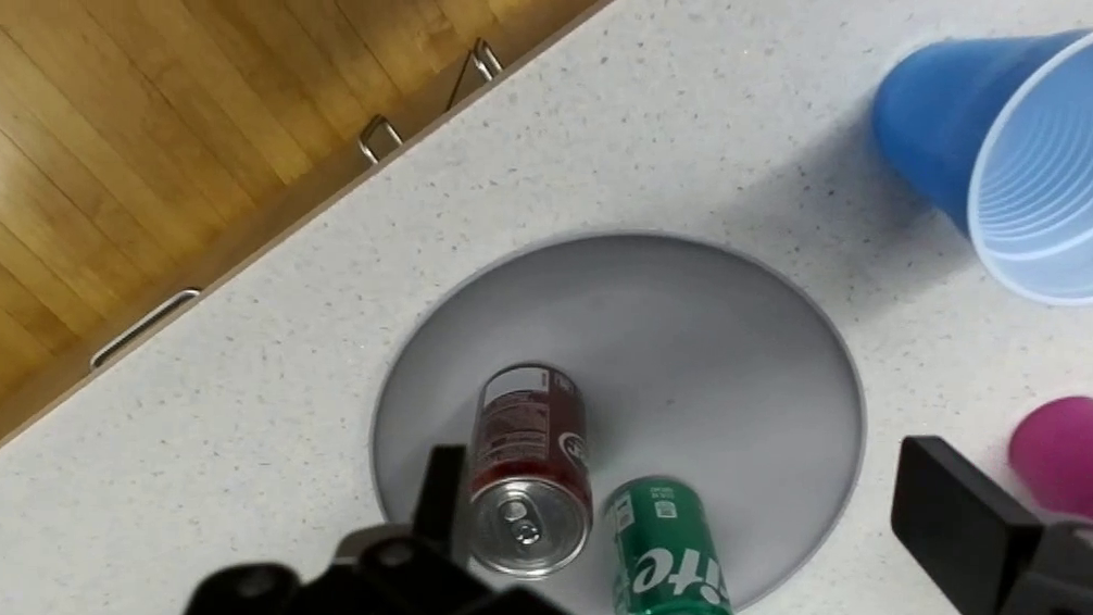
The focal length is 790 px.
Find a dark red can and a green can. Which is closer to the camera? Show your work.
Dark red can: at (529, 474), depth ≈ 32.3 cm
Green can: at (674, 610), depth ≈ 36.1 cm
Comparison: 32.3 < 36.1
Closer to the camera: dark red can
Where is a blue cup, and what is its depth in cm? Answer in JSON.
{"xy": [1051, 132], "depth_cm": 32.4}
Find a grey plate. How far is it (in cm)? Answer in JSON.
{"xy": [698, 349], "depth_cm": 40.6}
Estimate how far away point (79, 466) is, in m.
0.441
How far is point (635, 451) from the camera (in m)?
0.437
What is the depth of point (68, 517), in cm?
45.8
